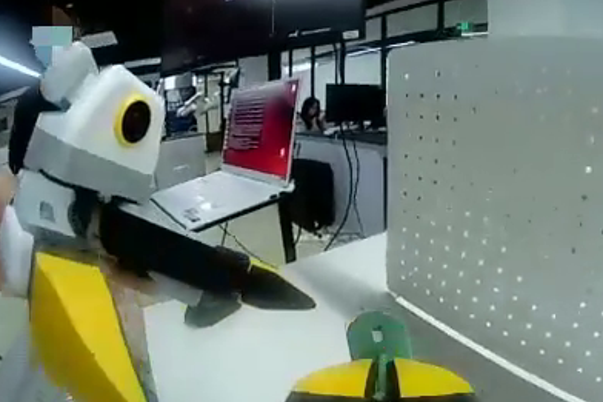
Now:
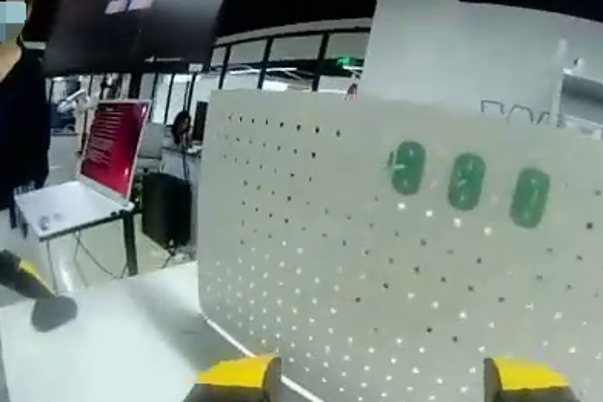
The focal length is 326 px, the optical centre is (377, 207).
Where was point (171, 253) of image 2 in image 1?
[319, 235]
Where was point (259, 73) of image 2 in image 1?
[379, 51]
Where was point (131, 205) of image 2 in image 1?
[291, 186]
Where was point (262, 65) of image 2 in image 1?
[381, 43]
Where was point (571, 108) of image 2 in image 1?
out of view
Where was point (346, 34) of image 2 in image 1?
[460, 0]
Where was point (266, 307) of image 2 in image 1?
[482, 277]
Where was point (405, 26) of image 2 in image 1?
out of view
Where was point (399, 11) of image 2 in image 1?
out of view
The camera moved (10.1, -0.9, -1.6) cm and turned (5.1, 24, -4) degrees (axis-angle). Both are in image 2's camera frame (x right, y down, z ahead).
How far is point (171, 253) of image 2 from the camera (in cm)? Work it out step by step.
In image 1: (319, 235)
Lens distortion: too large to triangulate
Depth ≈ 216.1 cm
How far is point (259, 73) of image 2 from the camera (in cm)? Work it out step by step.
In image 1: (379, 51)
Lens distortion: too large to triangulate
Depth ≈ 450.6 cm
